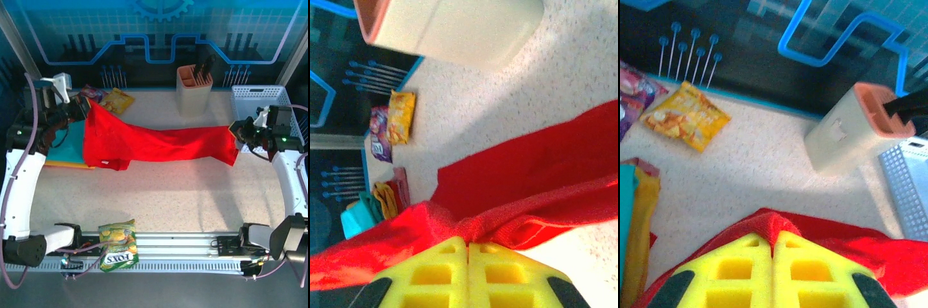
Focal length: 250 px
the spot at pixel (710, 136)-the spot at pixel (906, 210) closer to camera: the spot at pixel (710, 136)
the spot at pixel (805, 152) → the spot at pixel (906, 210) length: 31 cm
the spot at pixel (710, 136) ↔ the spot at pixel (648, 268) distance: 26 cm
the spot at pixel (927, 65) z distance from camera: 62 cm
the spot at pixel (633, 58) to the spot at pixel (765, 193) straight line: 40 cm
